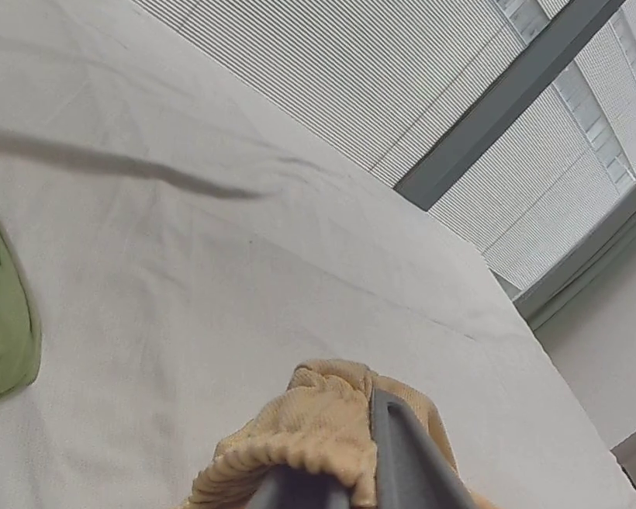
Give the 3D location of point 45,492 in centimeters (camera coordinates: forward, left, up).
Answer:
(18.9, 15.2, -13.8)

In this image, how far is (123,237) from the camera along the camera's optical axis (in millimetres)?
362

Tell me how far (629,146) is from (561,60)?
2.422ft

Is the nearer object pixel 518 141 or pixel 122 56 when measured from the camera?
pixel 122 56

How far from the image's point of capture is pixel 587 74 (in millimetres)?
1264

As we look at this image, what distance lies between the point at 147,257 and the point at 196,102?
1.423 feet

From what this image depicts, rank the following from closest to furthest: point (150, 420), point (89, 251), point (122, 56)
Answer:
point (150, 420), point (89, 251), point (122, 56)

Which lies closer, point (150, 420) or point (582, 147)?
point (150, 420)

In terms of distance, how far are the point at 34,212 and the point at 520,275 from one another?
2.042 metres

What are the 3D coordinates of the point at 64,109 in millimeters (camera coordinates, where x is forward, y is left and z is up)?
(400, 294, 155)

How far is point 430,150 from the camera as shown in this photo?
146.0cm

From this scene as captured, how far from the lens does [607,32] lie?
1.159 metres

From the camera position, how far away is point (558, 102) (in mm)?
1319

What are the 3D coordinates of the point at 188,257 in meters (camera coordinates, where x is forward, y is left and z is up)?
(0.410, 0.133, -0.005)

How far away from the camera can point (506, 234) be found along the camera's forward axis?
1.700 m

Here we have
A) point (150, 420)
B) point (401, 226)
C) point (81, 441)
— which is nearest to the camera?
point (81, 441)

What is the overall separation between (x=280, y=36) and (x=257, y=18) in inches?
3.48

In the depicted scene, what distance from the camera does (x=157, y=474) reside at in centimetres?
24.4

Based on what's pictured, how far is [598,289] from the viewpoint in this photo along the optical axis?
5.826 ft

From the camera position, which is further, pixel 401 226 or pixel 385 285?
pixel 401 226

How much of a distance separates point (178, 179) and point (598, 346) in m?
2.047

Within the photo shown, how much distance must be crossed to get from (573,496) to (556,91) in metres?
1.343

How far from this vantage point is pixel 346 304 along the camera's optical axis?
57.3cm
